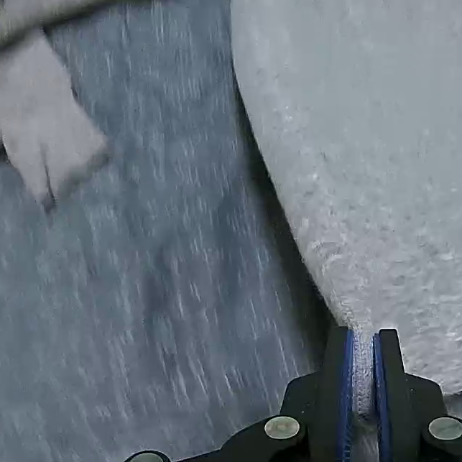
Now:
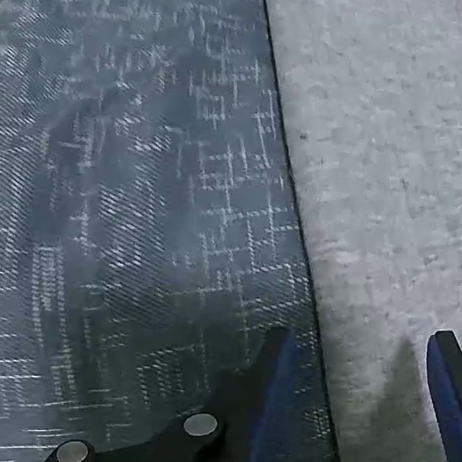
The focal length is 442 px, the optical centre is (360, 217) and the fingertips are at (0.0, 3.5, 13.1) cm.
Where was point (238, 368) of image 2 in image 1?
[305, 375]
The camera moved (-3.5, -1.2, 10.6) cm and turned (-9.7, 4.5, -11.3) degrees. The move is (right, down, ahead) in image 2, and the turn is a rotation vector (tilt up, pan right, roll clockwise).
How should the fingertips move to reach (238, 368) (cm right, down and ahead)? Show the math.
In image 1: (305, 375)
Lens distortion: noticeable, but triangulation still works here
Without the rotation = (305, 375) rotated by (9.7, -4.5, 11.3) degrees = (251, 280)
Parallax in y = 280 - 368 = -88 px
Pixels from centre = 280 - 217 = 63 px
Depth = (focal length · move down - pixels from centre · move ahead) / parallax = (442 · (-1.2) - 63 · 10.6) / (-88) = (-530.4 - 667.8) / (-88) = -1198.2 / (-88) = 13.6 cm
Right of the camera ≈ -4.0 cm
Down from the camera ≈ 5.0 cm
Offset = (right, down, depth) - fingertips = (-4.0, 5.0, 13.6) - (0.0, 3.5, 13.1) = (-4.0, 1.5, 0.5) cm
Between the fingers? maybe
